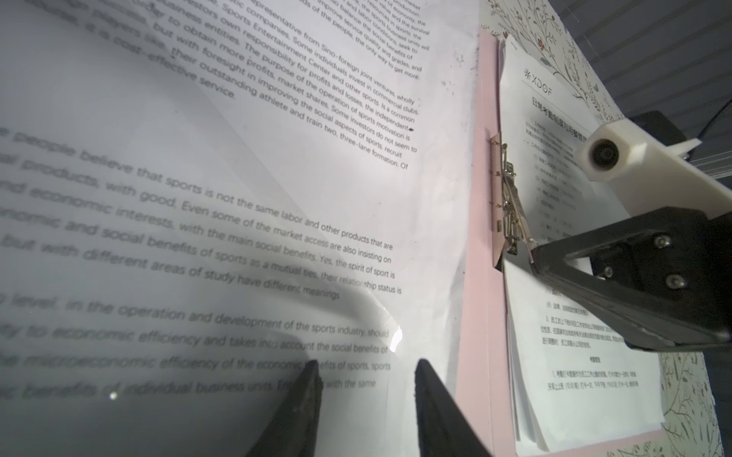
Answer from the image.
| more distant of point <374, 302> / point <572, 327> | point <572, 327> |
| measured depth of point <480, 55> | 219 mm |
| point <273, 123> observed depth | 111 mm |
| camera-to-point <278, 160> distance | 109 mm |
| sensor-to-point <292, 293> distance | 101 mm |
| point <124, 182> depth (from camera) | 81 mm |
